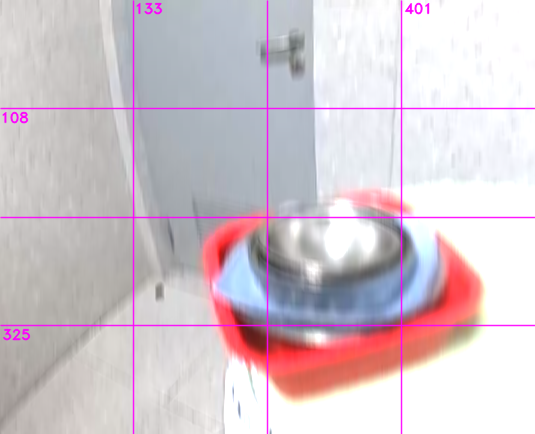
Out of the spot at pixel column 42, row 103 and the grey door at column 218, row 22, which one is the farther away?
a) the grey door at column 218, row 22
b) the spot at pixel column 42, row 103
b
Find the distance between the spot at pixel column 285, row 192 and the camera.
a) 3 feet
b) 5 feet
b
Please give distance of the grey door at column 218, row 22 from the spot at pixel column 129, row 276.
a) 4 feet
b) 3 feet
a
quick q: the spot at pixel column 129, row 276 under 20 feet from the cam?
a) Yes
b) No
a
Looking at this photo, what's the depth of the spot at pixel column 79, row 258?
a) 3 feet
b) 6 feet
b
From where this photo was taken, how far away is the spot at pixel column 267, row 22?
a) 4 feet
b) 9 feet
a
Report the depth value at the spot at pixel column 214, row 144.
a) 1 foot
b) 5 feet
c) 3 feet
b
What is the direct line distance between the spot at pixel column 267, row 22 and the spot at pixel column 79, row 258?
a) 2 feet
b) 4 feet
b
